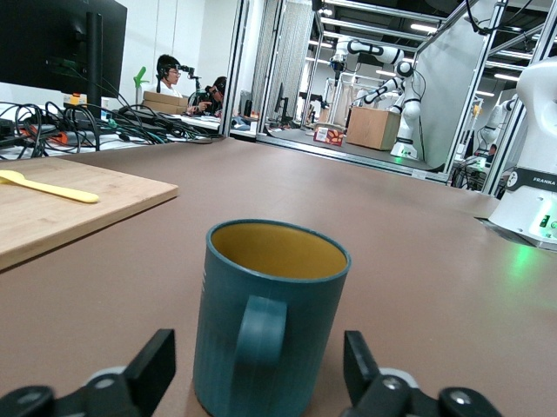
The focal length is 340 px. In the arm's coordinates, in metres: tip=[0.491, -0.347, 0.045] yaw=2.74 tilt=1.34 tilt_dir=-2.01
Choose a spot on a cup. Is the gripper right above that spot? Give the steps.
Cup: pixel (271, 318)
Where the gripper would land: (259, 339)
Gap right in the image ≈ 0.003 m
Gap up in the image ≈ -0.011 m (measured in the arm's xy plane; from this camera angle, the point appears above the landing spot)
Image right, in the arm's axes = (cos(yaw), sin(yaw)) = (cos(2.74), sin(2.74)) = (-0.920, 0.391)
Image up, in the arm's axes = (-sin(yaw), cos(yaw)) = (-0.391, -0.920)
Move = gap right * image right + gap up * image up = 0.003 * (-0.920, 0.391) + (-0.011) * (-0.391, -0.920) = (0.002, 0.011) m
Goal = tip + move = (0.491, -0.347) + (0.002, 0.011) = (0.493, -0.336) m
Length of the move = sqrt(0.002^2 + 0.011^2) = 0.011 m
Lined up (within 0.02 m)? 0.011 < 0.02, so yes
